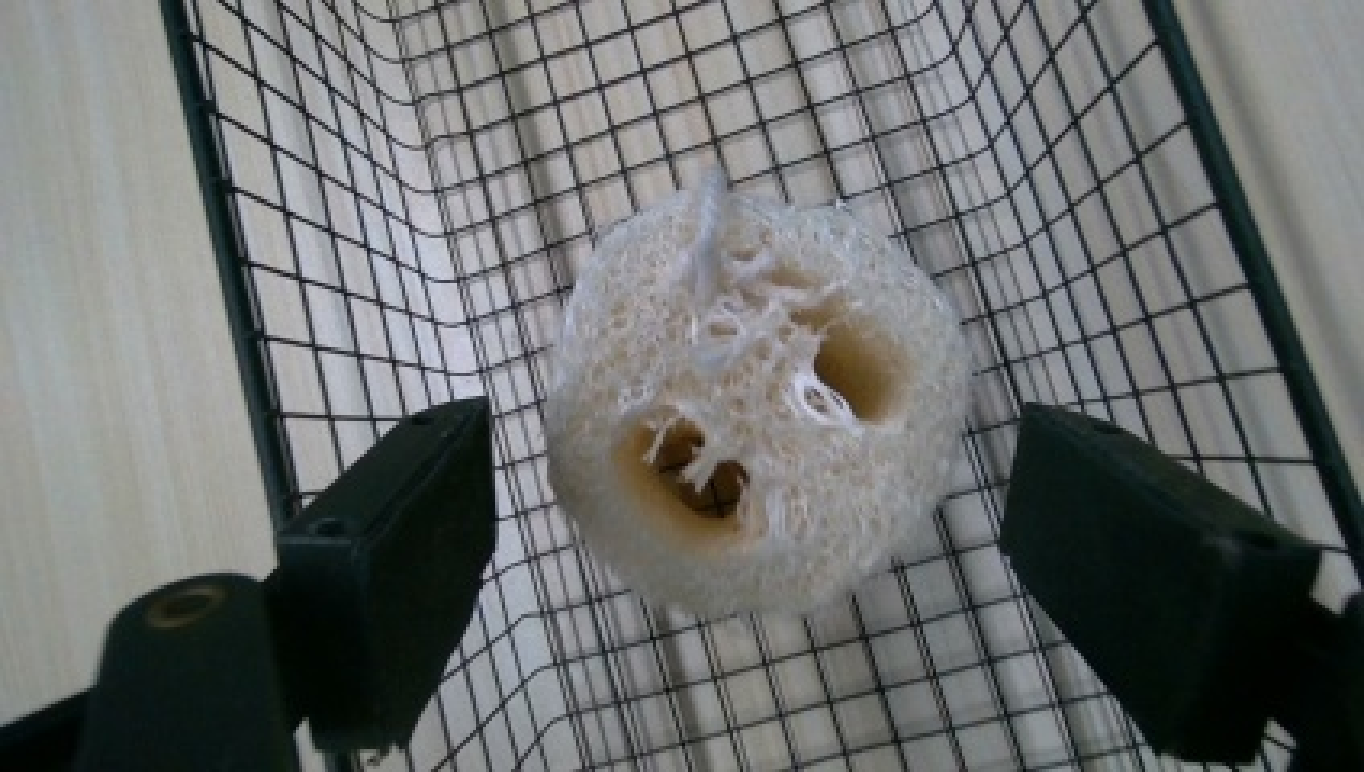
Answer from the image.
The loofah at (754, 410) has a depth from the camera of 9.8 centimeters.
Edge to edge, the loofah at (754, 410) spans 5.8 centimeters.
